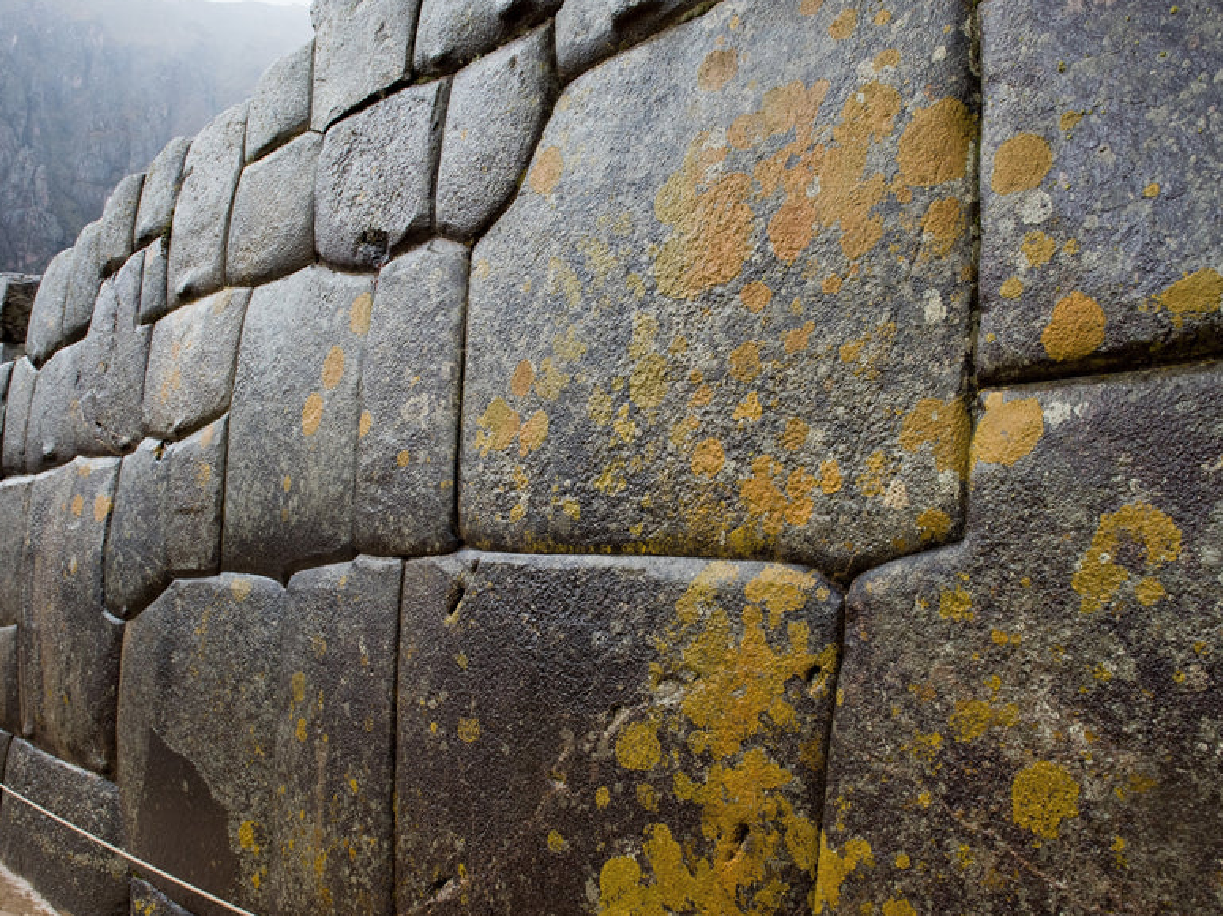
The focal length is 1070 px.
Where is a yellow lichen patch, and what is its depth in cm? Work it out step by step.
Position in the image: (1113, 544)
Endpoints: (1076, 593), (1165, 515)
Apparent span = √((1165 - 1076)² + (593 - 515)²) = 118 px
Actual span ≈ 17.6 cm
Depth = focal length × actual span / apparent span = 1070 × 17.6 / 118 = 159.6 cm
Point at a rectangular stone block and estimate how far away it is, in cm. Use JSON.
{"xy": [737, 294], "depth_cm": 209.8}
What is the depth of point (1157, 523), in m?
1.565
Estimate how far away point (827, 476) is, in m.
1.919
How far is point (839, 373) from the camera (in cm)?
192.7
